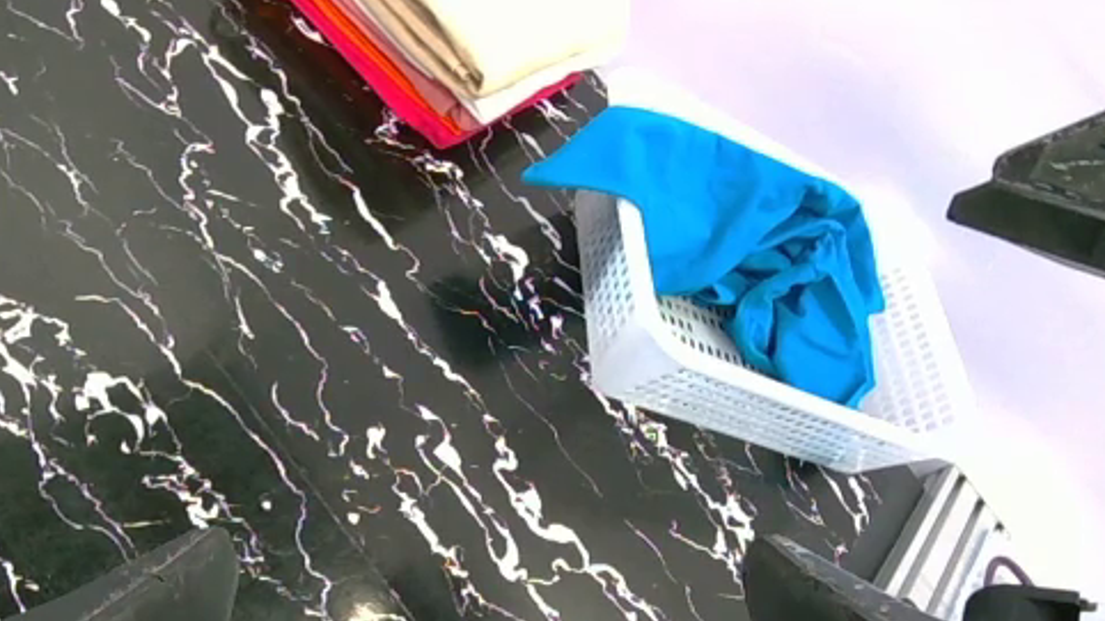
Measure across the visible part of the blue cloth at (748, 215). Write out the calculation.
True size ~ 11.8 cm
Edge pixels: (686, 294), (788, 166)
Size in the image = sqrt((788 - 686)**2 + (294 - 166)**2) = 164 px
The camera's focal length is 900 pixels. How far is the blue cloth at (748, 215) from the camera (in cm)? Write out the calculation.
Distance from the camera = focal length * true size / size in the image = 900 * 11.8 / 164 = 64.8 cm
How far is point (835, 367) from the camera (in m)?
0.71
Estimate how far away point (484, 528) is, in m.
0.54
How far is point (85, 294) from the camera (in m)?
0.47
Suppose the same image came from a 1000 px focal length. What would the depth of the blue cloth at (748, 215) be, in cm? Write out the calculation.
Distance from the camera = focal length * true size / size in the image = 1000 * 11.8 / 164 = 72.0 cm
